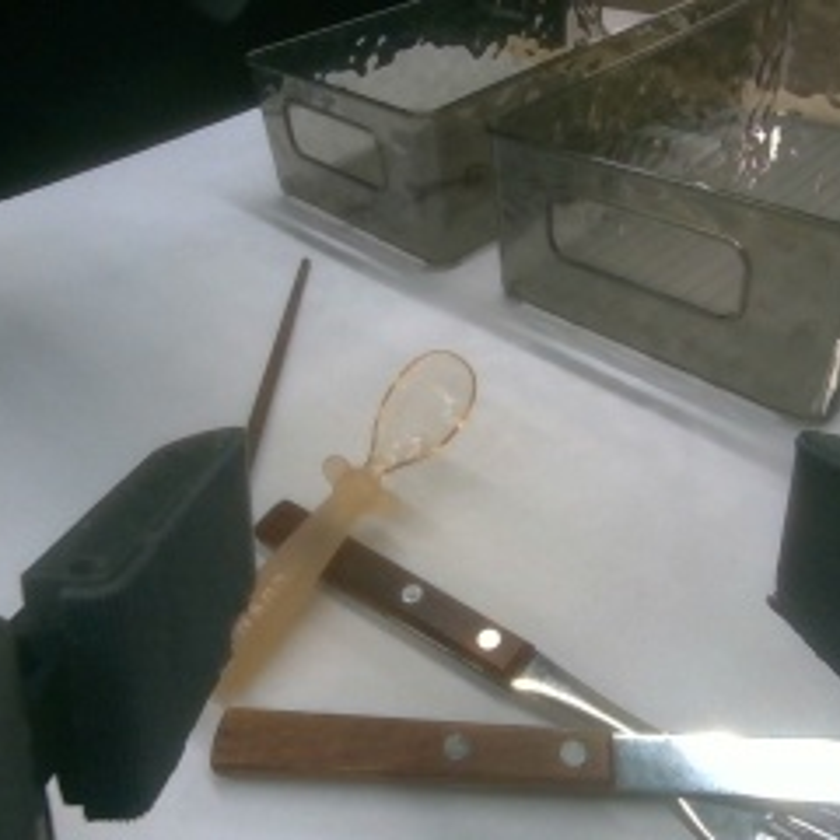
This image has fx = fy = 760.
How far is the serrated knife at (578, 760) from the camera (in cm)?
16.7
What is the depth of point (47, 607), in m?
0.064
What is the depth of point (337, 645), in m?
0.218
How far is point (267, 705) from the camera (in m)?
0.206
